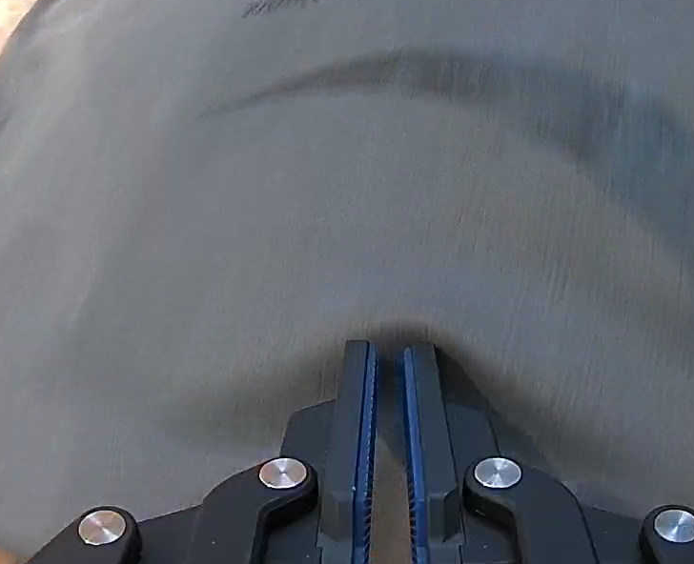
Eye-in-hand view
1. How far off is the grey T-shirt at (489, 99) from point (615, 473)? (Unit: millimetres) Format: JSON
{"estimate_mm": 85}
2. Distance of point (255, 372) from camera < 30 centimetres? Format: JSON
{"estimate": true}
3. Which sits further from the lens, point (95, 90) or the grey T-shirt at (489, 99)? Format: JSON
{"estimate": "point (95, 90)"}
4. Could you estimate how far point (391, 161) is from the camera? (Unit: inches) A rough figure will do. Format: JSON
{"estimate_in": 5}
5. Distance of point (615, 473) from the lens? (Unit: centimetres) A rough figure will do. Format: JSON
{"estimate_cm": 9}
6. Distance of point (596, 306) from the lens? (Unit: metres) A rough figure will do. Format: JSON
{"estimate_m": 0.11}
